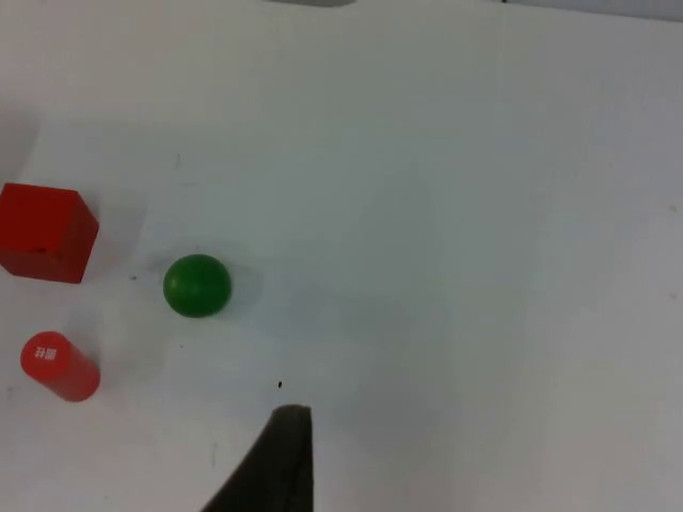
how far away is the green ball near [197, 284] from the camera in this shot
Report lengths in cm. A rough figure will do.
42 centimetres

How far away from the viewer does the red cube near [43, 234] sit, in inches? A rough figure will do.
16 inches

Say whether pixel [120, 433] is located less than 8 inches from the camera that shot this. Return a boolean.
false

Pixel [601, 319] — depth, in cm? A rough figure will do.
46 centimetres

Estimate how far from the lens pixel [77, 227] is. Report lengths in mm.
438 millimetres

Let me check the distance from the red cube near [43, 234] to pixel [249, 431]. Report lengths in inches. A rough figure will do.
7 inches

